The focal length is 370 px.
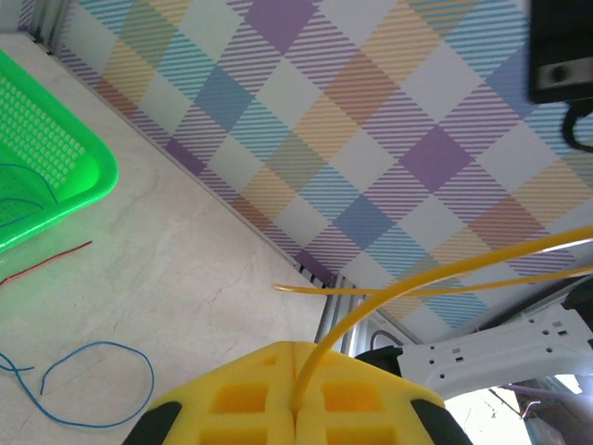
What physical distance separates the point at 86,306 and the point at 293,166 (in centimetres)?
42.1

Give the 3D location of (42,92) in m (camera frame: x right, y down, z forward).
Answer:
(-0.290, -0.153, 0.419)

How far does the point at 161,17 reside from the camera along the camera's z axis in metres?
0.624

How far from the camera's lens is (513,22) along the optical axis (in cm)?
50.4

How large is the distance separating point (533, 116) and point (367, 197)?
0.286 m

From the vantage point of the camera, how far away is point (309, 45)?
58.6 cm

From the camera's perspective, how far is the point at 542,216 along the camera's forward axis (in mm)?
618

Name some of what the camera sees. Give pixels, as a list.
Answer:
- yellow wire [445, 274]

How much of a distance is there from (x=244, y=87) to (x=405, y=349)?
19.56 inches

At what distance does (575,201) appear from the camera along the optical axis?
593 mm

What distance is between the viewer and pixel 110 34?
2.166 ft

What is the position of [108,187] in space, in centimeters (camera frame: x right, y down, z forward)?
(-19.8, -3.9, 39.4)

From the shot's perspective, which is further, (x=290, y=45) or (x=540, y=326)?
(x=290, y=45)

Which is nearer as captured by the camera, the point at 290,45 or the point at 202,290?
the point at 202,290

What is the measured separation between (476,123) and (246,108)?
1.281ft

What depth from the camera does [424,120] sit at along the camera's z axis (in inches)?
23.37

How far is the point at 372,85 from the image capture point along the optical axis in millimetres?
589

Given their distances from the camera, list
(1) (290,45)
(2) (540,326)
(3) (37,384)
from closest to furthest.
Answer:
(3) (37,384) → (2) (540,326) → (1) (290,45)
